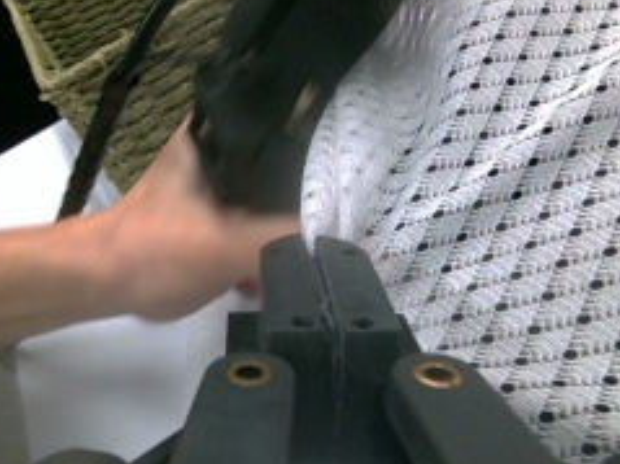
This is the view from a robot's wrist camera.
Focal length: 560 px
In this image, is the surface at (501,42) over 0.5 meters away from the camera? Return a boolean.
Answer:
false
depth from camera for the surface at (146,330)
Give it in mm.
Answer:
Depth: 308 millimeters.
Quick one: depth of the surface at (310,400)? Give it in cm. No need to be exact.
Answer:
That's 8 centimeters.
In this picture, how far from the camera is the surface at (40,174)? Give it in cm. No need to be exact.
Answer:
About 47 centimeters.
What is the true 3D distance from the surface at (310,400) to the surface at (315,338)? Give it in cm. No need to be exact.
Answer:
The distance is about 1 centimeter.
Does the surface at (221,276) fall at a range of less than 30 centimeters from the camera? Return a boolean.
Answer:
true
